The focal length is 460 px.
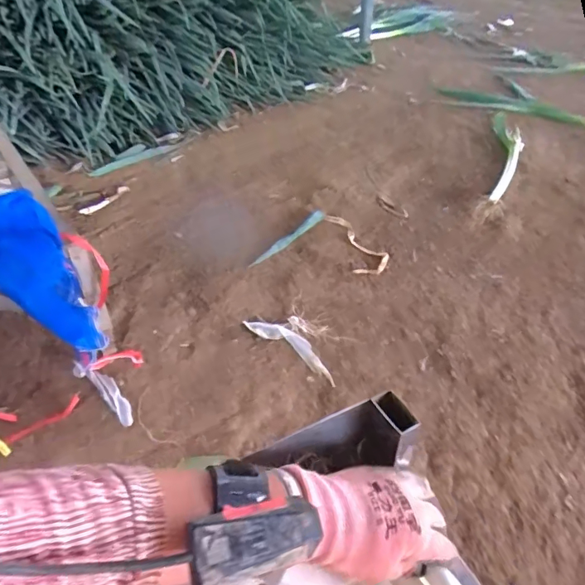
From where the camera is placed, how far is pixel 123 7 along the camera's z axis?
1281 millimetres

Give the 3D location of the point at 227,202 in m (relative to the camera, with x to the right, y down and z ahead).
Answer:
(-0.168, -0.232, 1.193)

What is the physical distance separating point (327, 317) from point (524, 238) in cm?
55.5

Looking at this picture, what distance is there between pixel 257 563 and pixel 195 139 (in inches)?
54.99

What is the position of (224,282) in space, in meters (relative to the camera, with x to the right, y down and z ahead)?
(-0.144, -0.022, 0.985)

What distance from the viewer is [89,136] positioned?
1400mm

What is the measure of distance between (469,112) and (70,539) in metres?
1.682

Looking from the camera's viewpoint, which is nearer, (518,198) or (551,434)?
(551,434)

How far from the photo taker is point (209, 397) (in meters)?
0.745

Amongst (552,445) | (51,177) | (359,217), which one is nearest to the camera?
(552,445)

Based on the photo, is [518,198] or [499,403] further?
[518,198]

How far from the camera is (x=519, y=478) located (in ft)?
2.268

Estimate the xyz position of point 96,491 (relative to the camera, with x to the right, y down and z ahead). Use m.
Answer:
(-0.106, 0.108, 0.250)

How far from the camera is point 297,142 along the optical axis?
1359 mm

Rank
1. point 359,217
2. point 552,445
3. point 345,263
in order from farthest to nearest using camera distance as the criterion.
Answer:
point 359,217, point 345,263, point 552,445

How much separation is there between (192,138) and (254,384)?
0.969 m

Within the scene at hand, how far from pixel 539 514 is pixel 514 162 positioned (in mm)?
995

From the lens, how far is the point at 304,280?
102.7 cm

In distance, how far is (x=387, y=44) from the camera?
7.073 feet

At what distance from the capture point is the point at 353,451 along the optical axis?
0.412 meters

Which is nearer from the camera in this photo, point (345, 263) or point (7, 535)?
point (7, 535)

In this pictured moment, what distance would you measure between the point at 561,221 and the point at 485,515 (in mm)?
831

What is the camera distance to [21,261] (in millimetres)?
673
